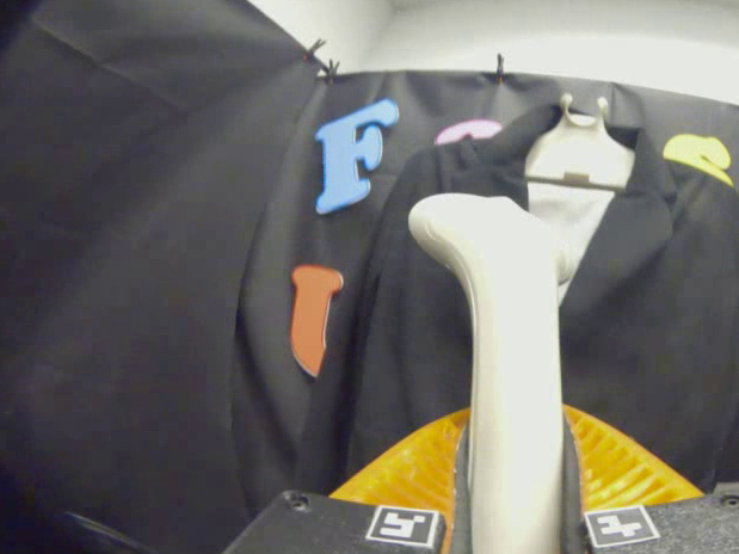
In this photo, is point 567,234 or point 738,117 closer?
point 567,234

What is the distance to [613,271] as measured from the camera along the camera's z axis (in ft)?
0.894

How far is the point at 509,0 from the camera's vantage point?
131.5 centimetres

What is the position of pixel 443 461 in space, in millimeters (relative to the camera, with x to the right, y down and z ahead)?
(15, 59, 95)

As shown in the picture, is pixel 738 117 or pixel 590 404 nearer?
pixel 590 404

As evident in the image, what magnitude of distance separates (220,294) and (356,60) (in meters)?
1.434

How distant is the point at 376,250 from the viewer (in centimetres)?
40.9

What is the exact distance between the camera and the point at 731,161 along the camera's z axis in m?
0.585

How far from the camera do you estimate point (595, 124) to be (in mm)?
362

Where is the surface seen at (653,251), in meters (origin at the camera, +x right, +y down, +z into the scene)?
(0.243, -0.024, 0.267)

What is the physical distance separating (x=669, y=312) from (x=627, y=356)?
2.43 inches

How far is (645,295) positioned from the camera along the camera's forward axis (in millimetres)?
270

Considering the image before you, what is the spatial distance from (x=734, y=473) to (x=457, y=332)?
34.22 inches

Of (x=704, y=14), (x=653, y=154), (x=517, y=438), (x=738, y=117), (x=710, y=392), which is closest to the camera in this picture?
(x=517, y=438)

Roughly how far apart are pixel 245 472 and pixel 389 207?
946 mm

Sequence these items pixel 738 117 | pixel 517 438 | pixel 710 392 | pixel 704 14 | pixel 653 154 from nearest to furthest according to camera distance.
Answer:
1. pixel 517 438
2. pixel 710 392
3. pixel 653 154
4. pixel 738 117
5. pixel 704 14

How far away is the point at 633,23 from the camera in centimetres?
90.1

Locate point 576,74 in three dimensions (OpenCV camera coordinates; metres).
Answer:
(0.567, -0.721, 0.893)

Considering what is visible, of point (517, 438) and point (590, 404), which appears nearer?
point (517, 438)

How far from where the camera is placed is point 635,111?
730mm

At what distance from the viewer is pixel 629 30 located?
0.899m

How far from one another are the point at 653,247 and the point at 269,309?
0.882 meters

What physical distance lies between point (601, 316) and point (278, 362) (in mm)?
837
